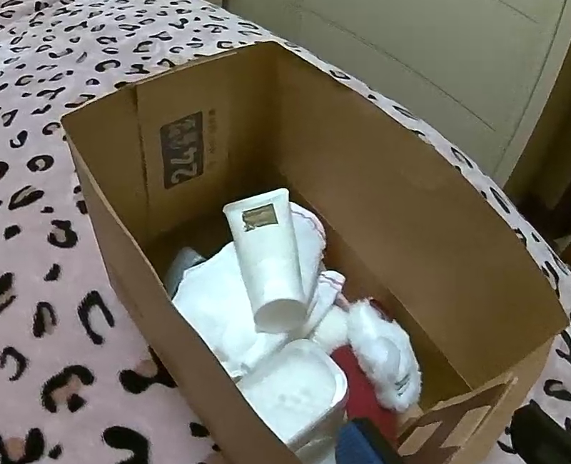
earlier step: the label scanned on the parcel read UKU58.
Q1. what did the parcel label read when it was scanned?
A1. UKU58

Q2. From this vantage point, how far off is pixel column 81, row 353? Round it.
A2. 28 centimetres

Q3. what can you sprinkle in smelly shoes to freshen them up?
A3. baking soda

Q4. Which is more close to camera, the white lidded tub located at column 299, row 395 or the white tube located at column 270, row 262?
A4. the white lidded tub

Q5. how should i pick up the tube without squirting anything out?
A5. grip it gently, don't squeeze

Q6. 20 centimetres: is the point located at column 224, row 293 farther than that from the camera? Yes or no?
A6. yes

Q7. How far would I have to move to get from the white tube located at column 270, row 262 to pixel column 65, row 410 in a straight line? Round it.
A7. 17 centimetres

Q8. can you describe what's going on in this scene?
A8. an open cardboard box is sitting on a bed or similar surface covered in printed fabric. inside it are a white tube, a white tub, some white cloth and a fluffy white and red item. there's a pale panelled surface in the background.

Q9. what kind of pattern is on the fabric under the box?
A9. it has a leopard-style print with dark spots on a pale pink background.

